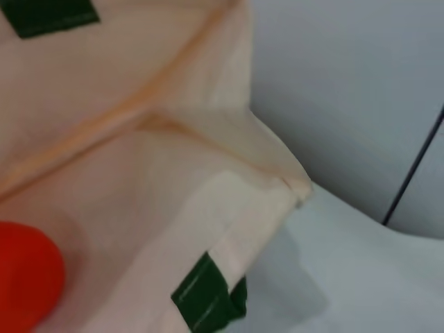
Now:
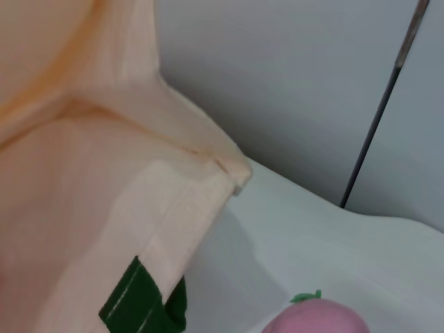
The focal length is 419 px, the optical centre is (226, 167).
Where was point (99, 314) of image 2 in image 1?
[171, 296]
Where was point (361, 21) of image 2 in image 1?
[416, 65]
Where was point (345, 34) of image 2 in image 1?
[400, 74]
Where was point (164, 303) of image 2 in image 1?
[229, 292]
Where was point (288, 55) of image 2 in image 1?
[345, 86]
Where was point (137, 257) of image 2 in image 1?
[207, 251]
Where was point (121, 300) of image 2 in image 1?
[191, 287]
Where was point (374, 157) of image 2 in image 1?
[417, 184]
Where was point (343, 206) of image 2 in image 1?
[386, 224]
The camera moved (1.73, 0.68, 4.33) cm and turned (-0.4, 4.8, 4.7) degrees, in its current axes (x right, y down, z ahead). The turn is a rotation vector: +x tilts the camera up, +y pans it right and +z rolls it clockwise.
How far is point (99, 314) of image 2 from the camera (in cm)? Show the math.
In image 1: (171, 296)
Lens distortion: small
Corrected for the turn = (171, 296) rotated by (0.4, -4.8, -4.7) degrees = (146, 300)
Shift in x = 146 - 99 = 47 px
Pixels from centre = 146 - 226 = -80 px
Depth = (focal length * move right - pixels from centre * move ahead) / shift = (419 * 1.73 - (-80) * 4.33) / 47 = (724.87 - (-346.4)) / 47 = 1071.27 / 47 = 22.8 cm
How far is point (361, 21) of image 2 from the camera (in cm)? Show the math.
In image 1: (416, 65)
Lens distortion: small
Corrected for the turn = (416, 65) rotated by (0.4, -4.8, -4.7) degrees = (367, 52)
Shift in y = 52 - 21 = 31 px
Pixels from centre = 52 - 167 = -115 px
Depth = (focal length * move down - pixels from centre * move ahead) / shift = (419 * 0.68 - (-115) * 4.33) / 31 = (284.92 - (-497.95)) / 31 = 782.87 / 31 = 25.3 cm
